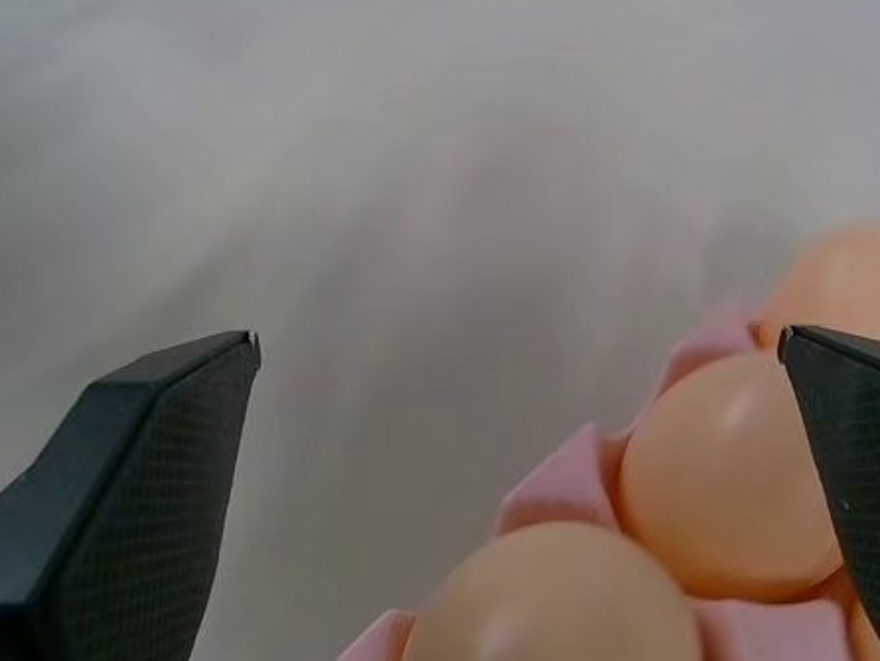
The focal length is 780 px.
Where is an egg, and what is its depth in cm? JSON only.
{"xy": [721, 492], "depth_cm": 10.8}
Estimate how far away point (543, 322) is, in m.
0.19
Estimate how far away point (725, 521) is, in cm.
10.8
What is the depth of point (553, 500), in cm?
12.3
